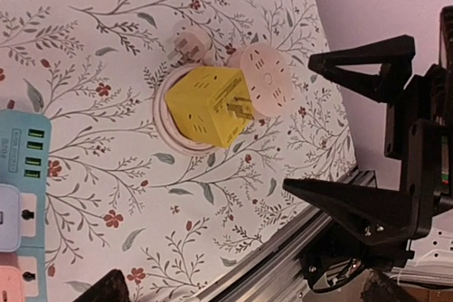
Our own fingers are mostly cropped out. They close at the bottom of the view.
[request] Robot, how far are your fingertips from the pink round socket at (264, 67) in mm? A rough figure will do.
[reply] My estimate: 325mm.
